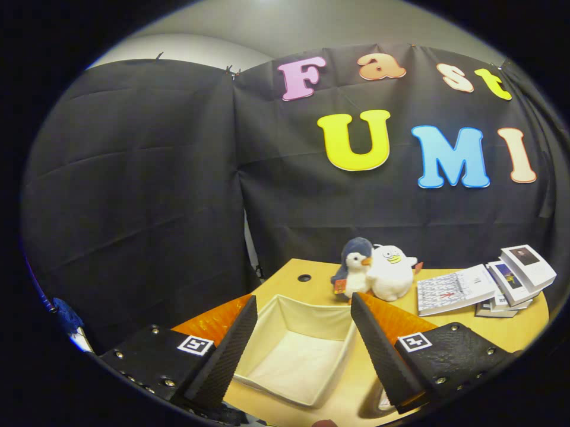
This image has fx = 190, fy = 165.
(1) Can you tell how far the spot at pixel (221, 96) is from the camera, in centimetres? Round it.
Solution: The spot at pixel (221, 96) sits about 89 cm away.
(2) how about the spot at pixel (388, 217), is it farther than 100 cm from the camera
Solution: No
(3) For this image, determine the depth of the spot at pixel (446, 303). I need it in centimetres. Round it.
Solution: The camera is 33 cm from the spot at pixel (446, 303).
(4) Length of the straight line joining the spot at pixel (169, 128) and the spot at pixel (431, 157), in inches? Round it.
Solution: My estimate is 45 in.
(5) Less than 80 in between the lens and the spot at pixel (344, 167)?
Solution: Yes
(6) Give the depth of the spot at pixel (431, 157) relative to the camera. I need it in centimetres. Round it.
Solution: About 61 cm.
